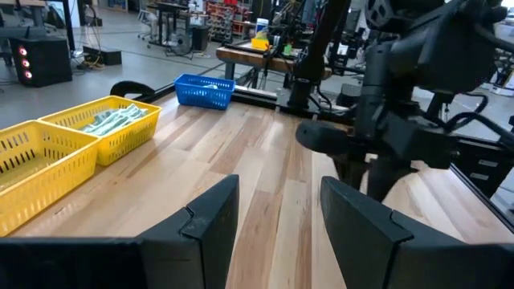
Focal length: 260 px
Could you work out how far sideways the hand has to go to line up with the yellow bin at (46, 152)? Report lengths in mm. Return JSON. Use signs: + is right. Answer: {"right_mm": -319}
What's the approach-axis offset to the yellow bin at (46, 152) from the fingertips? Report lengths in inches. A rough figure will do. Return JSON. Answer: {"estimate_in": 10}
